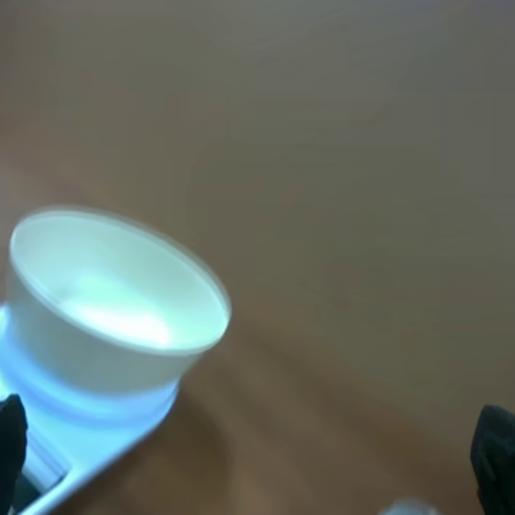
[request] Figure out whether the scale at [92, 369] lies left or right of the hand.
[reply] Left.
[request] Robot, how far forward along the gripper's pointing direction is the scale at [92, 369] from your fingertips (centimetres)?
[reply] 15.9 centimetres.
